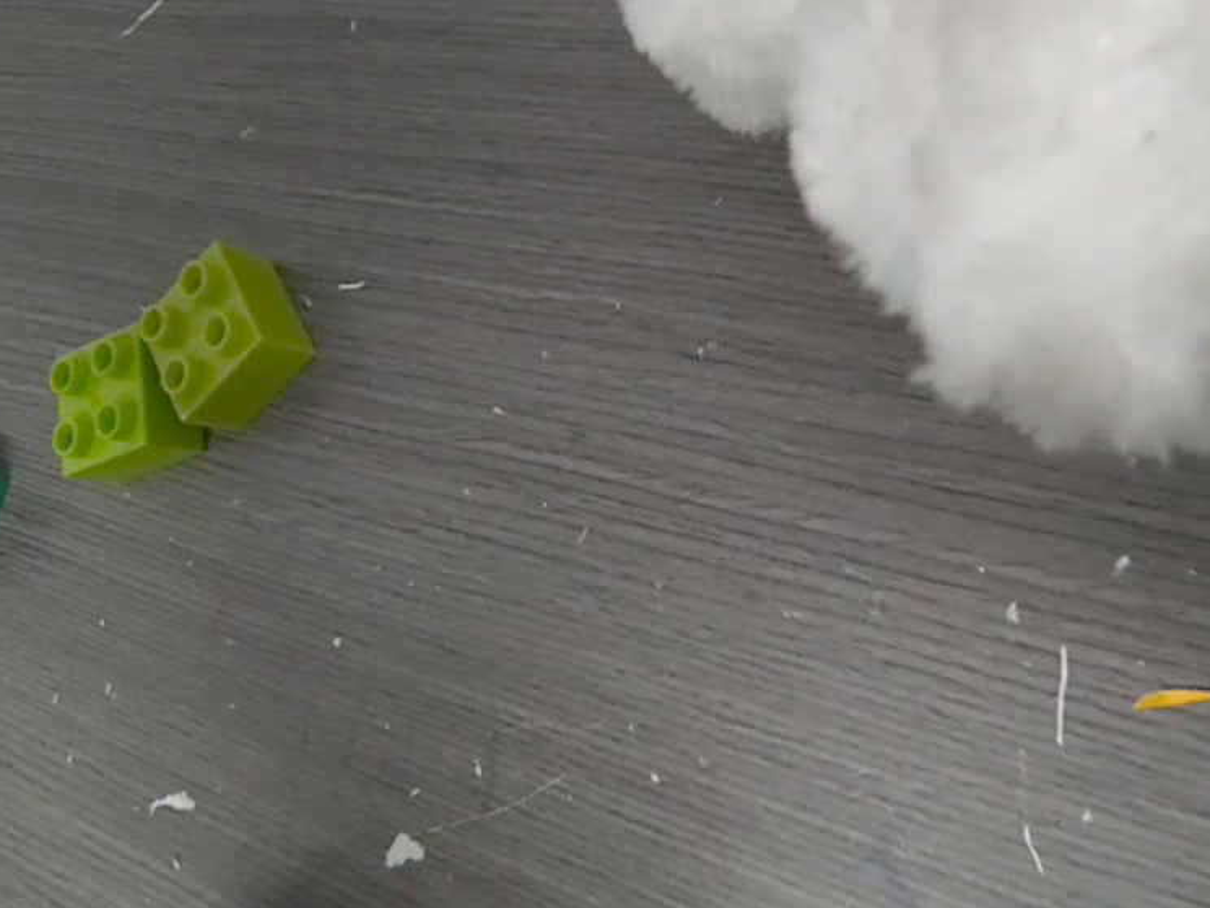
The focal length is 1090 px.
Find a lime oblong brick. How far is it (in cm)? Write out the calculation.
Location: (221, 332)
Endpoints: (171, 288), (280, 391)
Span in the image = √((280 - 171)² + (391 - 288)²) = 150 px
Actual span ≈ 3.7 cm
Distance from the camera = focal length · actual span / span in the image = 1090 · 3.7 / 150 = 26.9 cm
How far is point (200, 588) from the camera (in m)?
0.294
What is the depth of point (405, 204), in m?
0.282
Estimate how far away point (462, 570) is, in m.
0.260
